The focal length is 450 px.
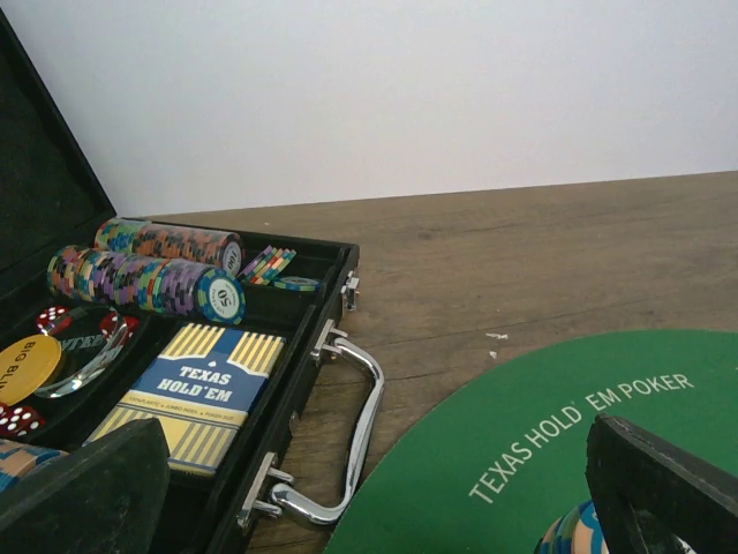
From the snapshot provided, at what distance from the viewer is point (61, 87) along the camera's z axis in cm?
37.3

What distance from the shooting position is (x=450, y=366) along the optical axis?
0.284 m

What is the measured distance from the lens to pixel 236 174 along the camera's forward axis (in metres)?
0.449

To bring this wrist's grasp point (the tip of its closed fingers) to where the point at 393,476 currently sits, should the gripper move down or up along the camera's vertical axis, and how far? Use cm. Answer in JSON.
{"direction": "down", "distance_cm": 5.9}

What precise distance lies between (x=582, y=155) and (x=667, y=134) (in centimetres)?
11.0

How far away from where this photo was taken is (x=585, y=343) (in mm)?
301

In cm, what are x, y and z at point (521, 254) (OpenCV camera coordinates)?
(13.1, -2.3, 40.0)

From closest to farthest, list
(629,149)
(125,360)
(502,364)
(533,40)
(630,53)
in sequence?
(125,360) < (502,364) < (533,40) < (630,53) < (629,149)

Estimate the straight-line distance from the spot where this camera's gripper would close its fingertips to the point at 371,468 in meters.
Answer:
0.143

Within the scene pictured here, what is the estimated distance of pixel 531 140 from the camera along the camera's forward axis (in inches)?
19.58

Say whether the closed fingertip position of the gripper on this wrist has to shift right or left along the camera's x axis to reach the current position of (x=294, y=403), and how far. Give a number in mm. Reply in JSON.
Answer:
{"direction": "left", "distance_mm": 41}

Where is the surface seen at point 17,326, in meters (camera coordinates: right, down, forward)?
(-0.222, 0.028, 0.279)

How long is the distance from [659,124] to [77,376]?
2.014 ft

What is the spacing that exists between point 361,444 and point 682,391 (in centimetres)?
19.4

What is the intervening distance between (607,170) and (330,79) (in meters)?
0.351

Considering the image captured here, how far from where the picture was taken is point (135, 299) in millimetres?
287

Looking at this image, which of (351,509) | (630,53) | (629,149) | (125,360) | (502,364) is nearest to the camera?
(351,509)

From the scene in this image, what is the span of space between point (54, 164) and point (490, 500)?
36.4cm

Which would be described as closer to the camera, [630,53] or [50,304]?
[50,304]

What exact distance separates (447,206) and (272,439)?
0.340 meters

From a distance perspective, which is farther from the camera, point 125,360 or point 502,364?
point 502,364

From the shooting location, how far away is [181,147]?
1.384 ft

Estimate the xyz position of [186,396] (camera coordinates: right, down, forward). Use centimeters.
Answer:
(-9.5, 5.9, 22.8)

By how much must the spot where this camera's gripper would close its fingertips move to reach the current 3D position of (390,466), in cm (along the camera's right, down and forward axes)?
(0.8, 5.6, 12.5)

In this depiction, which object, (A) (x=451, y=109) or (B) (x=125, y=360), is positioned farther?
(A) (x=451, y=109)

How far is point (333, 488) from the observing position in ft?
0.705

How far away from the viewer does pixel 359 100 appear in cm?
43.3
